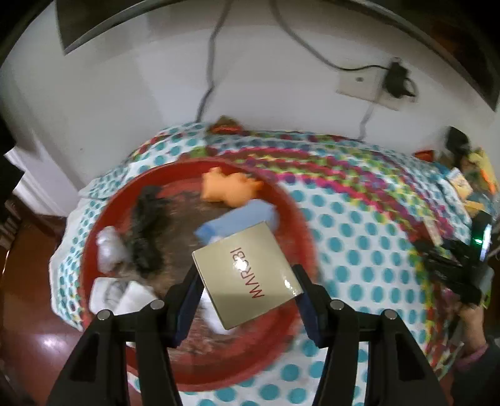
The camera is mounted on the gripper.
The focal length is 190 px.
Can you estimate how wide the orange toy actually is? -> Approximately 4.5 cm.
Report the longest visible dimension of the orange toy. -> Approximately 7.7 cm.
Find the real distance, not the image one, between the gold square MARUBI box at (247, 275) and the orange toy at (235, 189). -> Approximately 17.9 cm.
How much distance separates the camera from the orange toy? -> Approximately 25.4 cm.
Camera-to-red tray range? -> Approximately 17.9 cm.
